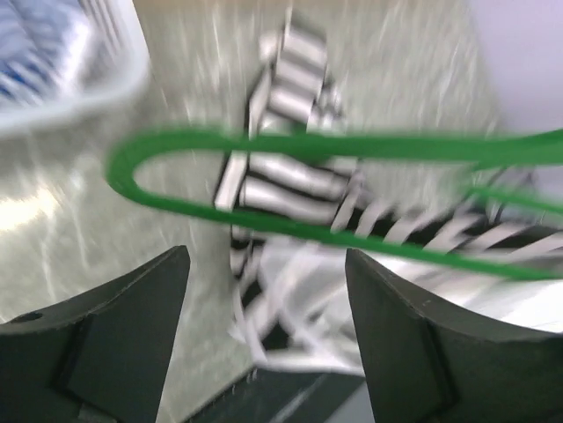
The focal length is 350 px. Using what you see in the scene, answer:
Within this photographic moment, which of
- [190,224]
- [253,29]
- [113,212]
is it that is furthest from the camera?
[253,29]

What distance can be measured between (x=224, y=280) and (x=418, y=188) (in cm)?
34.1

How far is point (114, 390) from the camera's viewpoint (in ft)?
0.28

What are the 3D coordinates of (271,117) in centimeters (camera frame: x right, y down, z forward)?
(-1.0, -11.1, 39.7)

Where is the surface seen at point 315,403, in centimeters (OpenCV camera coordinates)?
(4.4, 23.7, 42.9)

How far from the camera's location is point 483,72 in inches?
25.51

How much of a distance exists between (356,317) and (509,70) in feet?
2.35

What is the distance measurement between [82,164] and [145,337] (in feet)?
0.91

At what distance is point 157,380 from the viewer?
11.4 centimetres

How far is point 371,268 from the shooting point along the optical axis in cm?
11.4

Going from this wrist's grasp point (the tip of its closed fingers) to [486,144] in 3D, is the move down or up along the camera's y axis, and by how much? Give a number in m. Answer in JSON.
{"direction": "up", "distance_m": 0.039}

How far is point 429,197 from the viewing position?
554 mm

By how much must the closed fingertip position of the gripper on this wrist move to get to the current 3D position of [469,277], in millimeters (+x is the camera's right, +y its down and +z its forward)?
(131, 24, 77)

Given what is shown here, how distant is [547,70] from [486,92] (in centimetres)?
9.4

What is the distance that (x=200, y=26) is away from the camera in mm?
385

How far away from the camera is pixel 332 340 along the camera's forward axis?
0.24 metres

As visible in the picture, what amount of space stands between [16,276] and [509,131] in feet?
2.69

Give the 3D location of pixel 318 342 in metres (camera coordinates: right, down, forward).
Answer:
(0.027, 0.092, 0.247)

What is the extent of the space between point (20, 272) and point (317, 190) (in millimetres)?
313

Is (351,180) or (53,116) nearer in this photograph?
(53,116)

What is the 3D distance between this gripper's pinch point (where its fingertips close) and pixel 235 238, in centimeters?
24.0

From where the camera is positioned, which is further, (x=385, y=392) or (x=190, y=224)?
(x=190, y=224)

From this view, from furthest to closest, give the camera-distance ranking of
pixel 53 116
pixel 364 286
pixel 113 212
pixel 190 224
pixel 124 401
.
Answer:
pixel 190 224, pixel 113 212, pixel 53 116, pixel 364 286, pixel 124 401

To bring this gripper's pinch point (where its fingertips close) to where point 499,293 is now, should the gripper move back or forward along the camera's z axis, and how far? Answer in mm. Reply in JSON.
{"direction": "forward", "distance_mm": 59}

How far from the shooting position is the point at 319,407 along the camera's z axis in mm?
431

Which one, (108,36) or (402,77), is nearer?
(108,36)

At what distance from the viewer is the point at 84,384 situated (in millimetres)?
71
